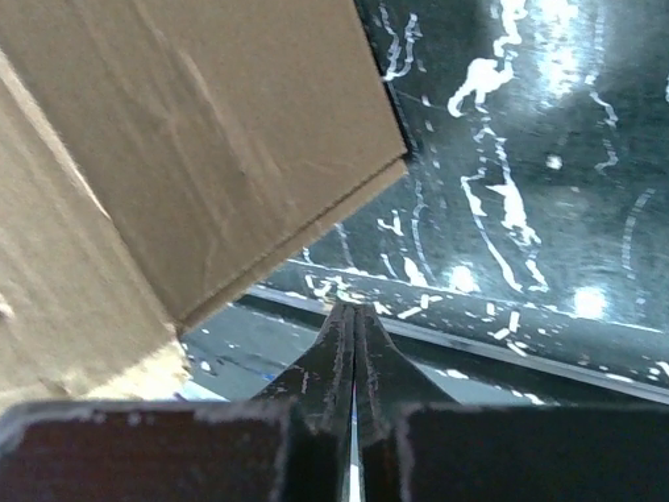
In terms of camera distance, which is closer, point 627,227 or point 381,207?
point 627,227

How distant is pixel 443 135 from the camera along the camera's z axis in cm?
15.6

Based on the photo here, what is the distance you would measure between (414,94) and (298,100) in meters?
0.037

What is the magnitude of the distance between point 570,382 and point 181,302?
0.146 meters

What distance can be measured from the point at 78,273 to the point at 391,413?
3.07 inches

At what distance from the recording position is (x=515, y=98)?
0.442 feet

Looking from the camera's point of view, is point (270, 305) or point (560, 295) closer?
point (560, 295)

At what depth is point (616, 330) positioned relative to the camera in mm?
171

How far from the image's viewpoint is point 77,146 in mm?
112

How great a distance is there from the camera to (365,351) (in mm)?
106

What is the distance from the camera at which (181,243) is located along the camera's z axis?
0.127m

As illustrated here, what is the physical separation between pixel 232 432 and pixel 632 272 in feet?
0.458

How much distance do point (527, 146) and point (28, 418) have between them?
13.4cm

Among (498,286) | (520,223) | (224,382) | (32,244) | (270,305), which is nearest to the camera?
(32,244)

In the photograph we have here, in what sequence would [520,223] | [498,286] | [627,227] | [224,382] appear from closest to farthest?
[627,227] → [520,223] → [498,286] → [224,382]

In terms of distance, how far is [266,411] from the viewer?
3.5cm

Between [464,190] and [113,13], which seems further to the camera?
[464,190]

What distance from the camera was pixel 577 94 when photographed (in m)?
0.124

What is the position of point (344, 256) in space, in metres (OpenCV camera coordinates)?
(0.004, 0.002, 0.225)

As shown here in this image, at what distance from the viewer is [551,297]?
0.163 meters

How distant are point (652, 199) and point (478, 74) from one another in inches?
2.18

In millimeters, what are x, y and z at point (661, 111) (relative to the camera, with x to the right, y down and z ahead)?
(75, -32, 113)

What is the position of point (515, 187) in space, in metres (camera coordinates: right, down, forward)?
(0.054, -0.019, 0.150)
